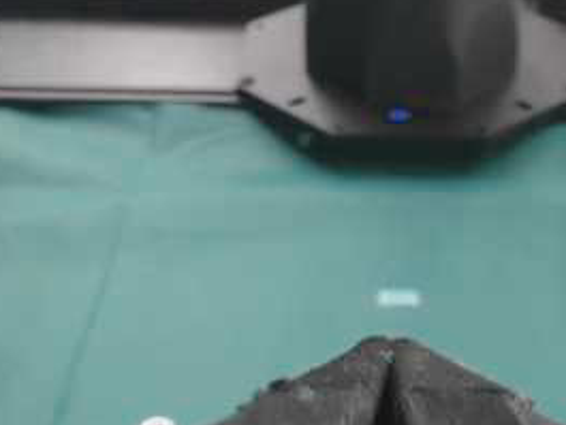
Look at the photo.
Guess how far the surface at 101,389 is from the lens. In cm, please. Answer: I'd estimate 58.4 centimeters.
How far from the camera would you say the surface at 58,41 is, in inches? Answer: The depth is 34.3 inches.
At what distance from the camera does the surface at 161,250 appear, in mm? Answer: 674 millimeters or so.
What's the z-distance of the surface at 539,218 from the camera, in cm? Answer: Close to 69.2 centimeters.
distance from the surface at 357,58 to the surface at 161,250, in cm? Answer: Approximately 17.0 centimeters.
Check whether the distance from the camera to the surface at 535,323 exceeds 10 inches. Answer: yep
